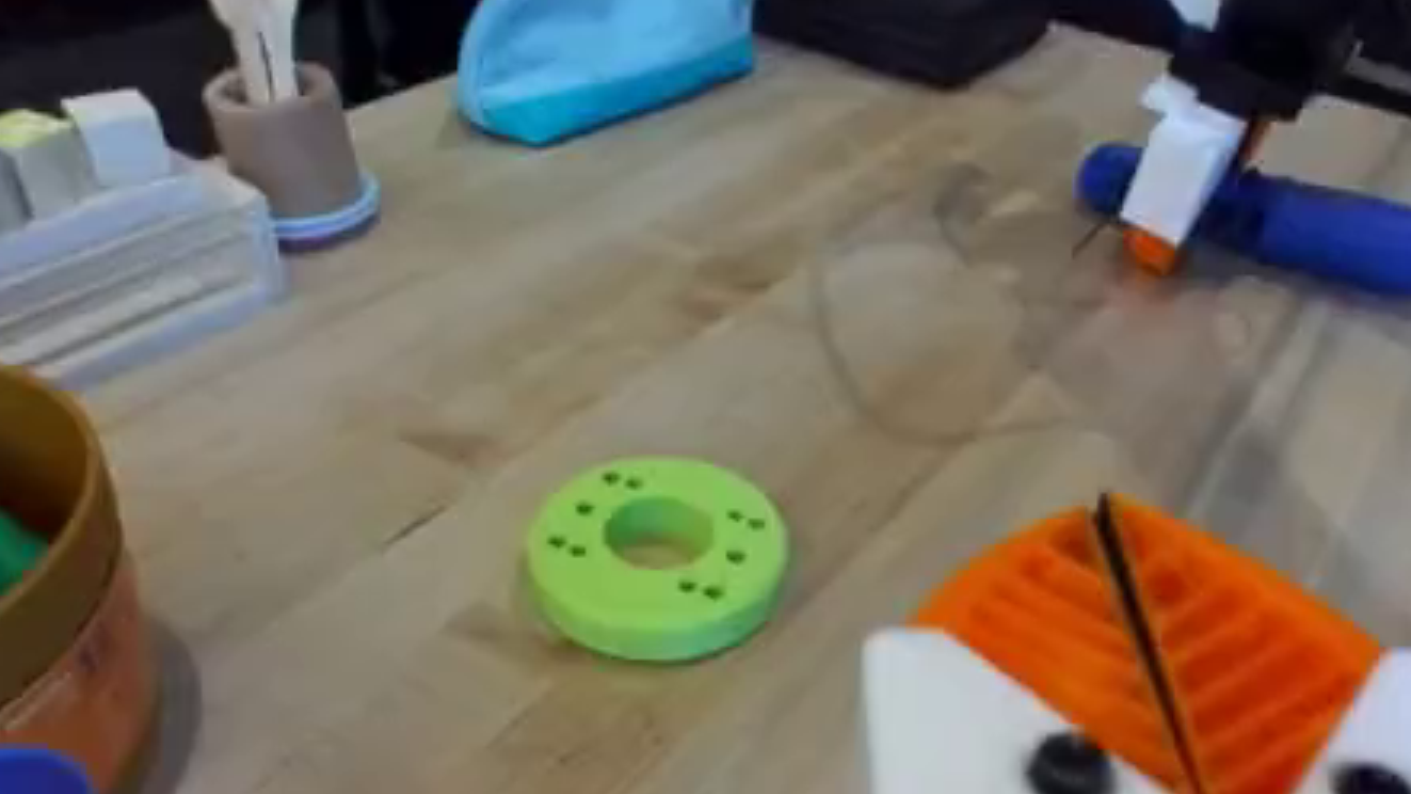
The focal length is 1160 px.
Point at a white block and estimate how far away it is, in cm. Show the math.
Position in the image: (116, 116)
Opposite edges: (105, 94), (135, 185)
Size in pixels = sqrt((135 - 105)**2 + (185 - 94)**2) = 96 px
Physical size ~ 3.8 cm
Depth = focal length * physical size / size in pixels = 1160 * 3.8 / 96 = 45.9 cm
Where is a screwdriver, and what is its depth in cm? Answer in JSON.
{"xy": [1351, 238], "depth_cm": 59.5}
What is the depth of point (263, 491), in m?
0.43
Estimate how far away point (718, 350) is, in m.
0.53
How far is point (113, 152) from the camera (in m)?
0.48
